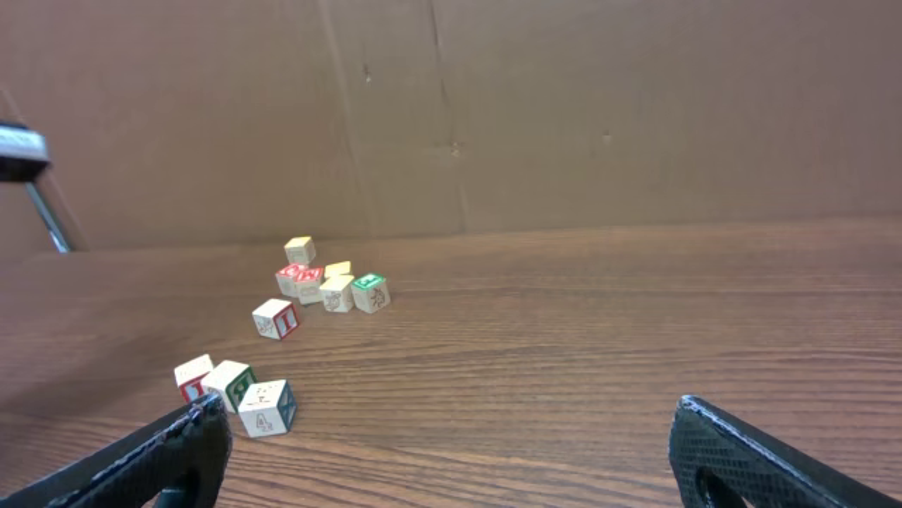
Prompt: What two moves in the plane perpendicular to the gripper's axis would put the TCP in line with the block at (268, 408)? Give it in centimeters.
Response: left 13.6 cm and down 17.8 cm

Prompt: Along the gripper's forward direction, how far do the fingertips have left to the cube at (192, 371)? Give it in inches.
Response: 9.6 in

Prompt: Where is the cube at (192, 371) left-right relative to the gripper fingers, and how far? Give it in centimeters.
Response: left 22.4 cm

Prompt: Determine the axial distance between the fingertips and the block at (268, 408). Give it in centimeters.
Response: 19.0 cm

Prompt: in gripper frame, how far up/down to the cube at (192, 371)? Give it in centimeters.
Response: down 18.8 cm

